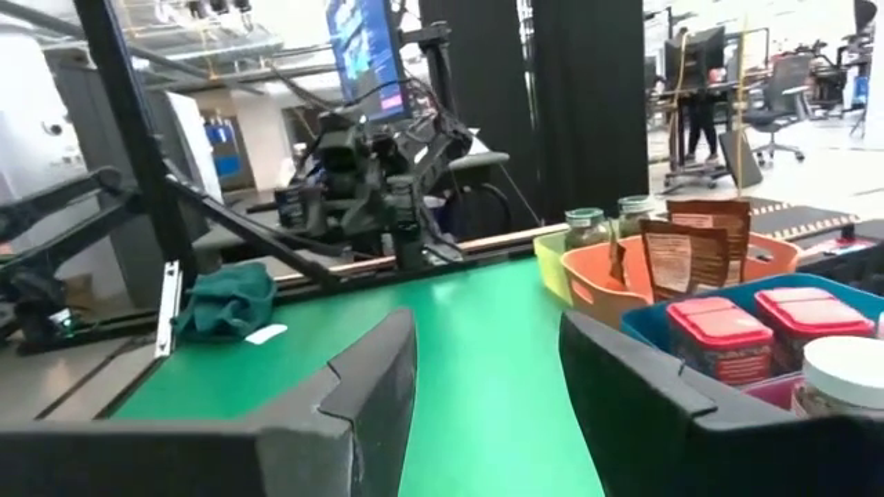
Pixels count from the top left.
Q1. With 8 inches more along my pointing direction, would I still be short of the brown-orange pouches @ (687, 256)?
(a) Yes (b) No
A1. a

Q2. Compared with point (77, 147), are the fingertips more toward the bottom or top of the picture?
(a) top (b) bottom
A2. b

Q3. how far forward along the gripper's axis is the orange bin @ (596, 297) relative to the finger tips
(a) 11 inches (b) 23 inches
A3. a

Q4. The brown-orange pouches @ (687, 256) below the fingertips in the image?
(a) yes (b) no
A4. b

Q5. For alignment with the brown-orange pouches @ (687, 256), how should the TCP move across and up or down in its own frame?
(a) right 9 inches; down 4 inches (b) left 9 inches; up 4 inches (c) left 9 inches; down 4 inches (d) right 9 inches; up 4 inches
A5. a

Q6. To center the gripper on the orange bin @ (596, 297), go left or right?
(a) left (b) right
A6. b

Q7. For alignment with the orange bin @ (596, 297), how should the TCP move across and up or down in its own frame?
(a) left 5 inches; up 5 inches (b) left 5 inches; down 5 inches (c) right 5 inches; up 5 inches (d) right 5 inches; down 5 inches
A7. d

